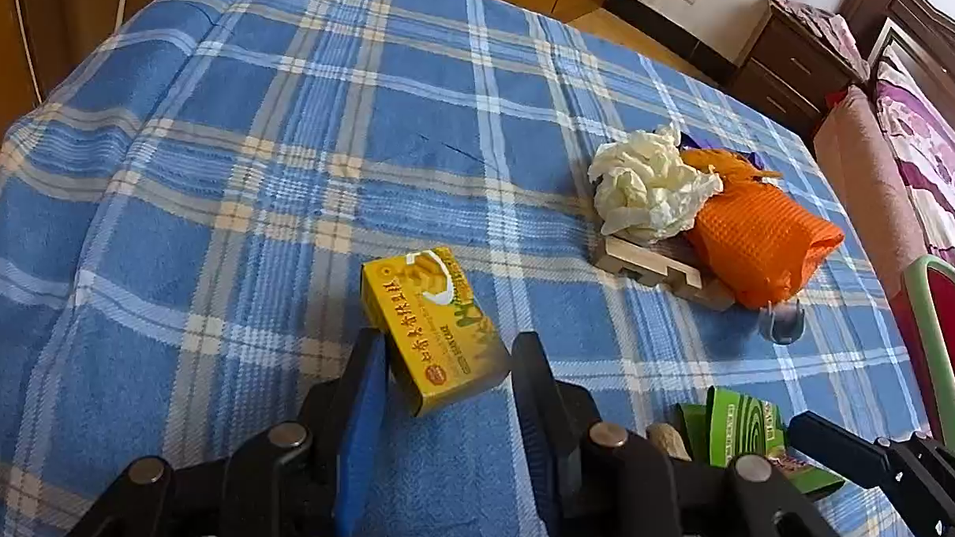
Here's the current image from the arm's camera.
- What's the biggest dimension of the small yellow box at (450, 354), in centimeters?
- I'd guess 4.1 cm.
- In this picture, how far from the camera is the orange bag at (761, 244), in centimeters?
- The orange bag at (761, 244) sits about 18.6 cm away.
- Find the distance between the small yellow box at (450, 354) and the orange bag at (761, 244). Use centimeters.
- roughly 15.7 cm
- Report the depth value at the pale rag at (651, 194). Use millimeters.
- Its depth is about 182 mm.
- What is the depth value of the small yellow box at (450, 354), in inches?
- Roughly 4.6 in.
